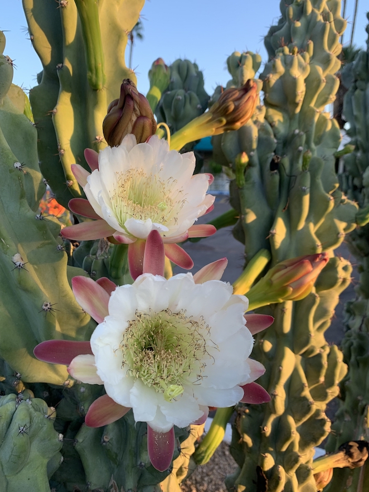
[INFO] shallower of the cactus near 183,95 and the brown flower bud near 129,116: the brown flower bud
[INFO] the unopened flower bud near 221,115 camera distance: 18 inches
[INFO] camera-to-pink-tipped petal near 61,351 distance: 11 inches
[INFO] the spot at 180,328 z-depth: 12 inches
[INFO] farther from viewpoint the spot at 307,308 vs the spot at 156,382: the spot at 307,308
[INFO] distance from the brown flower bud near 129,116 to the spot at 265,193: 11 inches
[INFO] measured depth of the spot at 265,193: 24 inches
[INFO] distance the cactus near 183,95 to the unopened flower bud near 221,115: 8 inches
